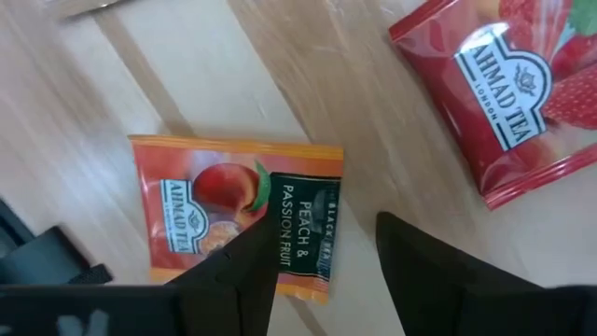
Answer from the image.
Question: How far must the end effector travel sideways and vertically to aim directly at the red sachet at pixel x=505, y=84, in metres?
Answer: right by 0.04, then up by 0.05

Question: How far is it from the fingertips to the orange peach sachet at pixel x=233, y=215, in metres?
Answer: 0.03

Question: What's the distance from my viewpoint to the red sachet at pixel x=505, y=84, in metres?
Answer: 0.07

